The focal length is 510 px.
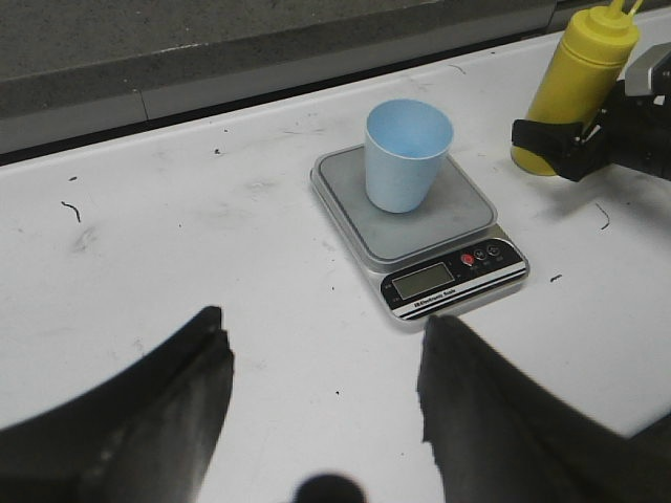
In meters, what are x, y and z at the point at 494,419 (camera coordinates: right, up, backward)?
(0.025, -0.031, -0.083)

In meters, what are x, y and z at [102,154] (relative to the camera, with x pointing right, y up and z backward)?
(-0.251, 0.079, -0.555)

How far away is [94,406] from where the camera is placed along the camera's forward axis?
75 millimetres

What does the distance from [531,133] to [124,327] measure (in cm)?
41.9

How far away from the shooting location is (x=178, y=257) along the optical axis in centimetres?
47.9

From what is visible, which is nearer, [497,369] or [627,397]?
[497,369]

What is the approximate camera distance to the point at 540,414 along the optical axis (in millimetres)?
77

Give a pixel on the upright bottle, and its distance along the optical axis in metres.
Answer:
(581, 84), 0.479 metres

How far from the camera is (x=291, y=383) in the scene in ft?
1.347

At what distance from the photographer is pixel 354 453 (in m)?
0.380

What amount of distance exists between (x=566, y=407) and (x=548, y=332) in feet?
1.349

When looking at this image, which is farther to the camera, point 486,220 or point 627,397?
point 486,220

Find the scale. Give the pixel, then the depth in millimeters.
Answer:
(441, 277), 459 millimeters

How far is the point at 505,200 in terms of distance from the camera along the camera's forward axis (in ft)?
1.822

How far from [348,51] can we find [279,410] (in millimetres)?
431

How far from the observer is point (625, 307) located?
0.478 metres

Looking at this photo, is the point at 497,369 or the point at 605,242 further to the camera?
the point at 605,242

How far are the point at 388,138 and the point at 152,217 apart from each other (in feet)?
0.794

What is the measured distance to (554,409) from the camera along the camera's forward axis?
7.8 centimetres

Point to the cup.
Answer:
[406,155]
